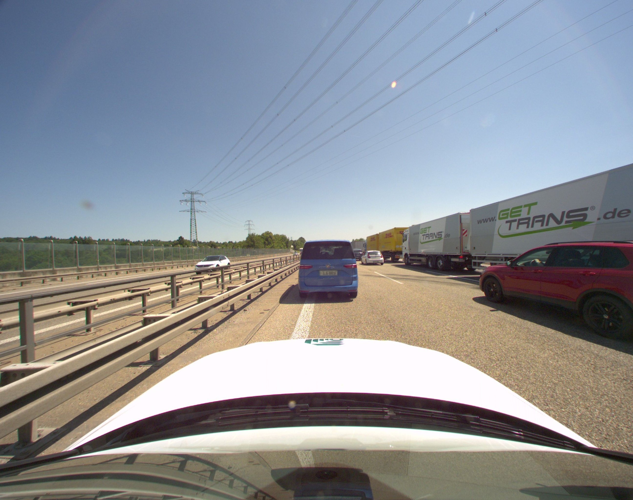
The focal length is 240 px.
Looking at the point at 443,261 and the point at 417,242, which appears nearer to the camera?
the point at 443,261

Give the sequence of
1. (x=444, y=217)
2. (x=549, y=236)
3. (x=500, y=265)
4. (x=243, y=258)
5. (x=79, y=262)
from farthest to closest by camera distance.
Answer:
(x=243, y=258), (x=79, y=262), (x=444, y=217), (x=549, y=236), (x=500, y=265)

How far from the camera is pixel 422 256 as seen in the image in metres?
21.0

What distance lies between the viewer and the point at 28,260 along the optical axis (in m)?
19.1

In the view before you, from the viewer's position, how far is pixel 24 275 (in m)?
18.6

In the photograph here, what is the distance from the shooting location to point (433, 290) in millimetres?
8615

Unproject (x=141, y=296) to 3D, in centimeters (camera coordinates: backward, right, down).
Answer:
(-615, -468, 122)

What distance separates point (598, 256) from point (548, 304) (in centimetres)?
138

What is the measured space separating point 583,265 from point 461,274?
9997 mm

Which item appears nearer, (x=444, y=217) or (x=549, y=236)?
(x=549, y=236)

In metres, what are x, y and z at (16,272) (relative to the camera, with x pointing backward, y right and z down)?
(-18.23, -23.44, 1.79)

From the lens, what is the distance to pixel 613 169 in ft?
21.4

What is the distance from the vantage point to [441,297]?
7383mm

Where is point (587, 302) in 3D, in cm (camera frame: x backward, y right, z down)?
(-424, 476, 95)

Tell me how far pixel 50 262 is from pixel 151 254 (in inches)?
476

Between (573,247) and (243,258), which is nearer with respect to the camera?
(573,247)

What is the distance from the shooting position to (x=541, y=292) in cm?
515

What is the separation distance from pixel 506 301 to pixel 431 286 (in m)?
3.17

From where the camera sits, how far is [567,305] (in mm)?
4614

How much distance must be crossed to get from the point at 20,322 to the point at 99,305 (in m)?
1.29

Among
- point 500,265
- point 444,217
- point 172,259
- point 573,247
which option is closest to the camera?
point 573,247

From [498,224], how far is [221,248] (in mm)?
53914

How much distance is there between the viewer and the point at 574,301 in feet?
14.7
